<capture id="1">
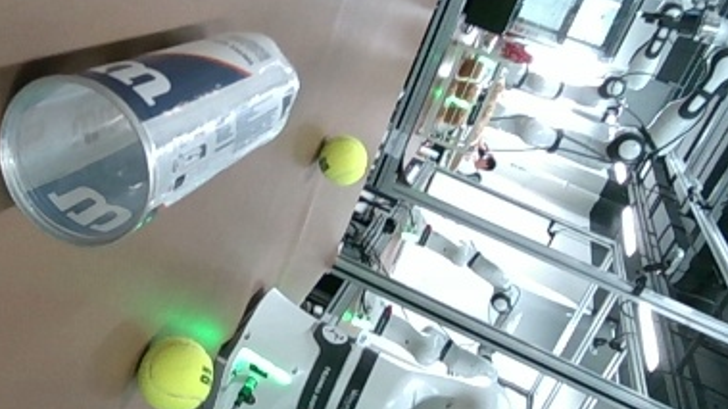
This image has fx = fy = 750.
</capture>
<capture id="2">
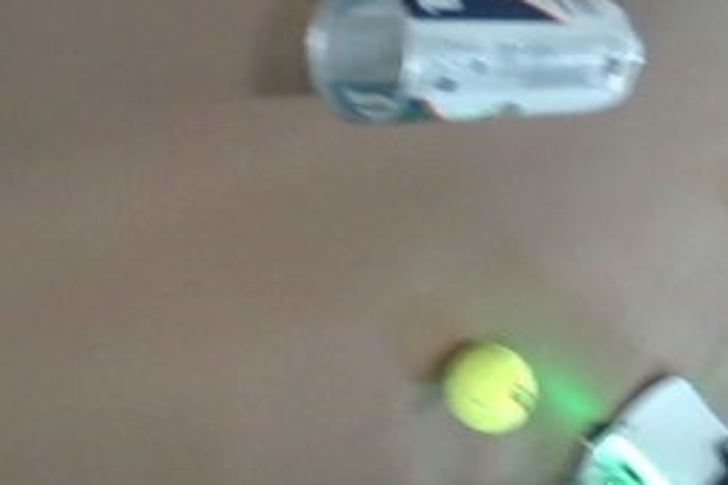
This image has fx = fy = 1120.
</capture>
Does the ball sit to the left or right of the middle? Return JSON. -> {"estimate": "right"}
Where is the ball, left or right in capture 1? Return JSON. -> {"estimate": "left"}
